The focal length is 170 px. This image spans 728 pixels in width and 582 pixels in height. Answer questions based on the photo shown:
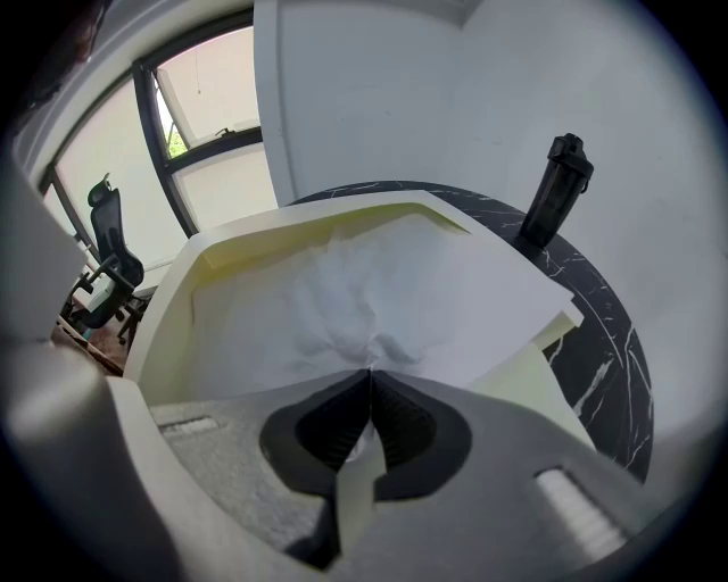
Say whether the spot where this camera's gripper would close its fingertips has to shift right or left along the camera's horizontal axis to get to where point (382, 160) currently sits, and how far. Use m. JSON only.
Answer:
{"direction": "right", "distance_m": 0.106}

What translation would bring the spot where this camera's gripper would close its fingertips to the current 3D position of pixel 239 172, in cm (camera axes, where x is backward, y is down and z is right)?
(-84.8, -89.2, -92.0)

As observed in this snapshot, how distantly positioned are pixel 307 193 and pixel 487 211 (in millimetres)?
970

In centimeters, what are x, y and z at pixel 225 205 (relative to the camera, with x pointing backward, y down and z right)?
(-109.6, -66.3, -114.1)

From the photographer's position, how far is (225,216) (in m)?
1.165

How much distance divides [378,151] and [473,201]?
750 millimetres

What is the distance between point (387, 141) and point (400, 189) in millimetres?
704

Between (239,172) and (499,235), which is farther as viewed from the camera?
(239,172)

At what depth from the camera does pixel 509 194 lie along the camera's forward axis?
0.577m

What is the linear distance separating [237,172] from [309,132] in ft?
2.284

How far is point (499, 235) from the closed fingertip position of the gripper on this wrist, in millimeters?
340

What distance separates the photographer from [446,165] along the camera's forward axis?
0.908 meters

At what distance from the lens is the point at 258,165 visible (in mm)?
962

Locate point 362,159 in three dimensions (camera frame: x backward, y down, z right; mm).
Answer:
(-860, -730, -21)

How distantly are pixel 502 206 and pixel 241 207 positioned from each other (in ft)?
5.391

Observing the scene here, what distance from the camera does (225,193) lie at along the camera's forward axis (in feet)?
3.395

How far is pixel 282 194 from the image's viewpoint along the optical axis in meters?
0.902

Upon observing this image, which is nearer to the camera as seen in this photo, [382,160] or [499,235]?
[499,235]

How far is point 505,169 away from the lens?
55.1 cm

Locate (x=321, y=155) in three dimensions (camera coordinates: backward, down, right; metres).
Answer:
(-0.804, -0.730, -0.247)

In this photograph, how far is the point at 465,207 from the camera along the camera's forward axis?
343 mm

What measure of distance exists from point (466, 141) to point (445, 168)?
9.65 inches

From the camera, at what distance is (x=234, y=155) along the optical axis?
2.816 feet
